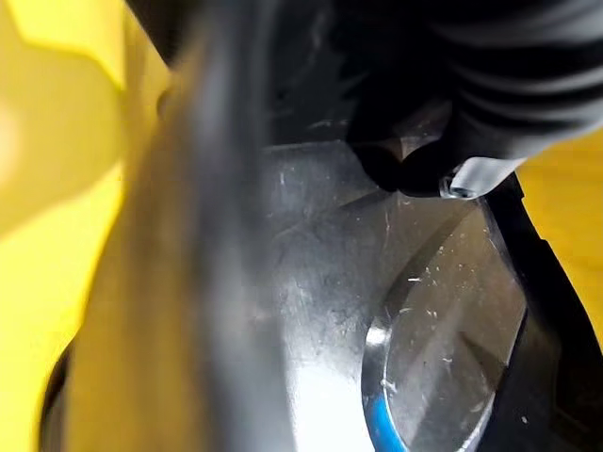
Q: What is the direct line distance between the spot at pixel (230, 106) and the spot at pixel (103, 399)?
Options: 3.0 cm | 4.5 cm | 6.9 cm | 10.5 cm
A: 10.5 cm
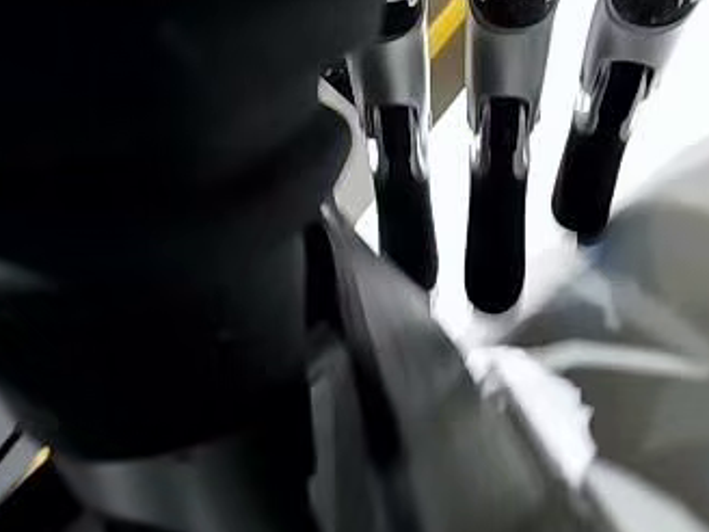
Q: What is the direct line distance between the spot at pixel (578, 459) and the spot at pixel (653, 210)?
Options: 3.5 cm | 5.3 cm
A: 5.3 cm
